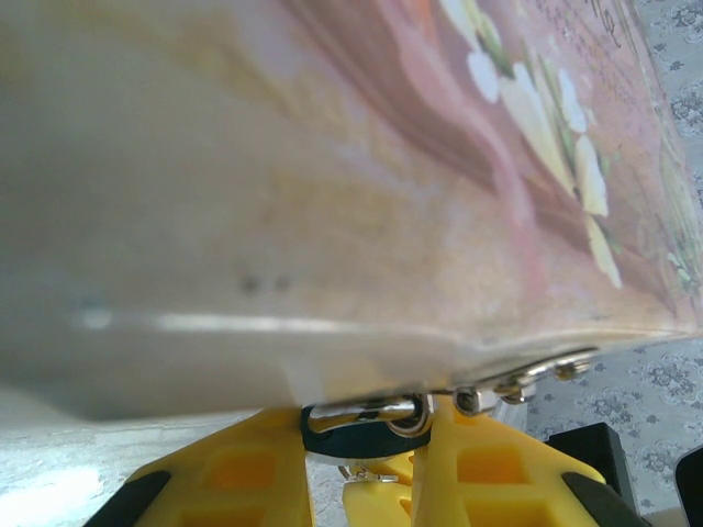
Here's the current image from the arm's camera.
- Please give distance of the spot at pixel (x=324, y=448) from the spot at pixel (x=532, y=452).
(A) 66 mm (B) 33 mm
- B
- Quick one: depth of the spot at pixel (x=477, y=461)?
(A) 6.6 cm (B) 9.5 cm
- A
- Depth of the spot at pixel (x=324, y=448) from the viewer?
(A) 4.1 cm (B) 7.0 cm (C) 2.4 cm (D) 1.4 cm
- B
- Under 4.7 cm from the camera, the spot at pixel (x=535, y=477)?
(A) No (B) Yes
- A
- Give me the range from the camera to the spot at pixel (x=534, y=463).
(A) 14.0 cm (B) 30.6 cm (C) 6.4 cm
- C
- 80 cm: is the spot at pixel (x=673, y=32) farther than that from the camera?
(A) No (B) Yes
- A
